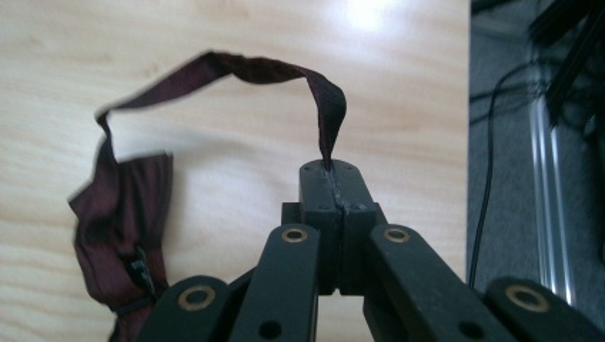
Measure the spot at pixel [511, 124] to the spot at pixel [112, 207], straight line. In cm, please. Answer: My estimate is 117.5 centimeters.
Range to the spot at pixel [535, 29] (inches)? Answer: Depth: 44.3 inches.
